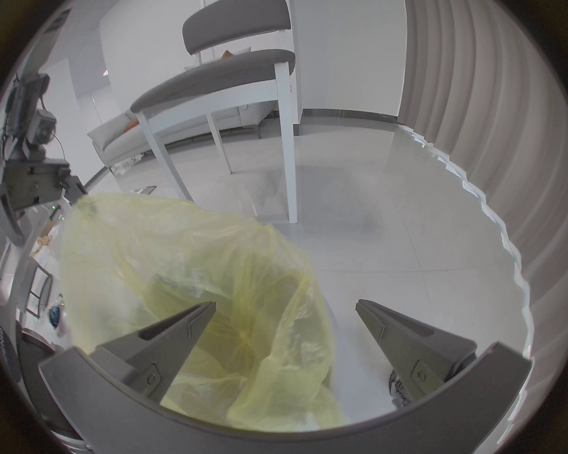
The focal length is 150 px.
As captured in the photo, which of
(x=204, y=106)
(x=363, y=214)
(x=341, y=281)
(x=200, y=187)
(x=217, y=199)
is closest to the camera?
(x=204, y=106)

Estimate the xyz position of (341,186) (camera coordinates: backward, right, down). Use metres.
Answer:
(-0.613, 0.240, -0.175)

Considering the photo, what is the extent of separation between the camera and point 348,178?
0.65 m

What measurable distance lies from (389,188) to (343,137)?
649mm

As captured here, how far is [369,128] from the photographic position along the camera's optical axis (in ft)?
3.88

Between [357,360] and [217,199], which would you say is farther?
[217,199]

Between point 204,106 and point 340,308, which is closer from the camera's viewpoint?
point 204,106

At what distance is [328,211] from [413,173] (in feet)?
2.00

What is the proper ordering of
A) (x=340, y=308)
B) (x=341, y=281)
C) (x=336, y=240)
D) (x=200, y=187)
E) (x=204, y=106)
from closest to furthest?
(x=204, y=106) → (x=340, y=308) → (x=341, y=281) → (x=336, y=240) → (x=200, y=187)

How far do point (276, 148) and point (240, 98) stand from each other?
2.453 ft

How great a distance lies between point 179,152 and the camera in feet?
4.10

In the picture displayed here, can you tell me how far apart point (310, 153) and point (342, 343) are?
0.88 meters

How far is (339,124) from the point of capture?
1.24 m

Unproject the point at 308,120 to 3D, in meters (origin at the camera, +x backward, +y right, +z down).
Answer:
(-1.371, 0.250, -1.095)

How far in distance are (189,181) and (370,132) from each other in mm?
1449

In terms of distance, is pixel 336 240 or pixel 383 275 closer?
pixel 383 275

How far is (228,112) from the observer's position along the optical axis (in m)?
0.93

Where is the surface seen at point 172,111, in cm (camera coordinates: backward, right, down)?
(-23.1, -23.7, -24.6)

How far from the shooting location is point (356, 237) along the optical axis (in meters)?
0.44

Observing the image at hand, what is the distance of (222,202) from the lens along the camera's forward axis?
2.034 ft

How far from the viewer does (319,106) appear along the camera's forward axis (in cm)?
139.0

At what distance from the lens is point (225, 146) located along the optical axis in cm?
109.1

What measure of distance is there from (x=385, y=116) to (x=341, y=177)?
4.978 feet
